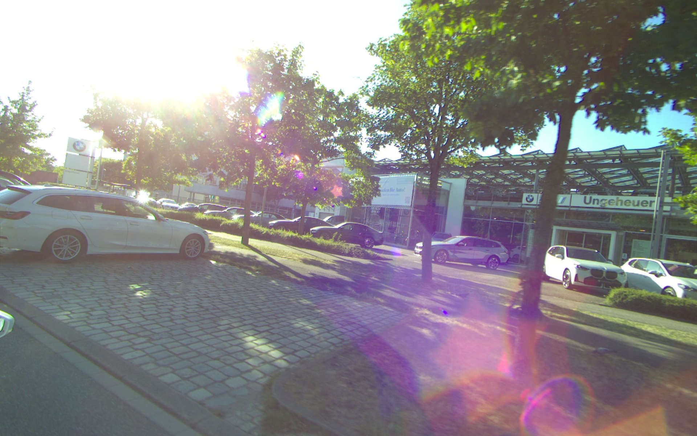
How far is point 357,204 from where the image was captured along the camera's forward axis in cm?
1751

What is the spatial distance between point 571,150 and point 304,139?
34.2ft

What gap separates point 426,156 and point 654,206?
19.2 meters

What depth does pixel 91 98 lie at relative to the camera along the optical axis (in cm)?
1737

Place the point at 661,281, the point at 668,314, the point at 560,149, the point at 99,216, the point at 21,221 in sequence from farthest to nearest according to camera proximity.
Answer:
the point at 661,281
the point at 668,314
the point at 99,216
the point at 21,221
the point at 560,149

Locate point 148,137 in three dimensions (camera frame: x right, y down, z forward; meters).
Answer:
(-10.20, -4.40, 18.09)

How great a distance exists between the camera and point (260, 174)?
59.3 ft

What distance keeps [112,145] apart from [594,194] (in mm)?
28857

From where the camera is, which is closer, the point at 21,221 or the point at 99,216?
the point at 21,221

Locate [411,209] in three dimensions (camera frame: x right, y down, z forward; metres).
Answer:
(4.96, -1.38, 28.78)

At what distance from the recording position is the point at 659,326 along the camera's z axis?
28.6 feet

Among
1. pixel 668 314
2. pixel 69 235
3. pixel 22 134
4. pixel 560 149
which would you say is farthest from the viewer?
pixel 22 134

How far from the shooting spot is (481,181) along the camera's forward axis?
140ft

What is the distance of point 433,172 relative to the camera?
10282 millimetres

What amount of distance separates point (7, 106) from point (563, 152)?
4008 centimetres

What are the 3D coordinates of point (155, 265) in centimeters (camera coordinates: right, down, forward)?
(-449, 83, 826)

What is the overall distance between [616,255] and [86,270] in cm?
2720

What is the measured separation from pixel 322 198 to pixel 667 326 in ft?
42.9

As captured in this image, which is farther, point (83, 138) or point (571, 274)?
point (83, 138)

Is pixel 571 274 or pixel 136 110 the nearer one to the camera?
pixel 571 274

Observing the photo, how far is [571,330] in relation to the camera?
693 cm

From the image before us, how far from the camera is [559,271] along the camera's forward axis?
14.9 m

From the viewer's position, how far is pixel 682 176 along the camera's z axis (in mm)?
25086
